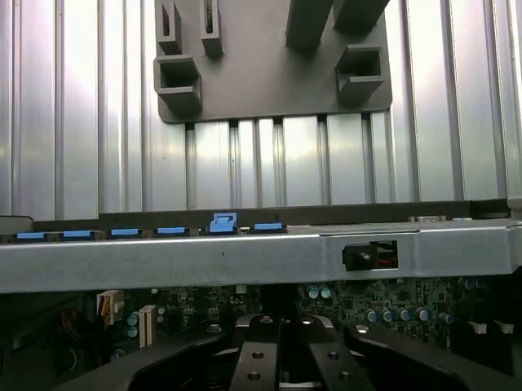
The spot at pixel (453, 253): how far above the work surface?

~16.8 centimeters.

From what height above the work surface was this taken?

~28.3 centimeters.

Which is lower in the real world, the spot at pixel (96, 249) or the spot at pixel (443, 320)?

The spot at pixel (443, 320).

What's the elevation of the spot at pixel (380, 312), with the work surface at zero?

~1.8 centimeters.

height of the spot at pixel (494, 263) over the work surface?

~16.8 centimeters.

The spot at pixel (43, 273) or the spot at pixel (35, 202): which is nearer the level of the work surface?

The spot at pixel (35, 202).

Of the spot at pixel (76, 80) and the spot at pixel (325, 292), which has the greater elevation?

The spot at pixel (325, 292).

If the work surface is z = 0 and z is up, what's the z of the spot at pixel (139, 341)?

~2.3 centimeters.

